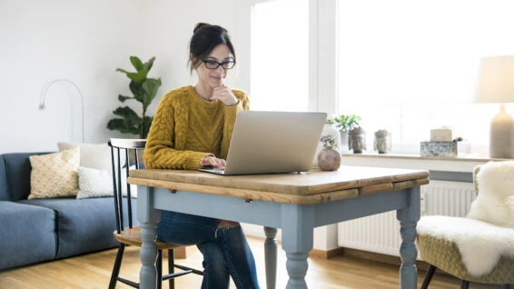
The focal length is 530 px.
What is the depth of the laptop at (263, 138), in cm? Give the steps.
Endpoints: (201, 169), (310, 169)
True size ≈ 31.9 cm
Size in pixels = 310 - 201 = 109 px
Distance from the camera = focal length * true size / size in pixels = 530 * 31.9 / 109 = 155.1 cm
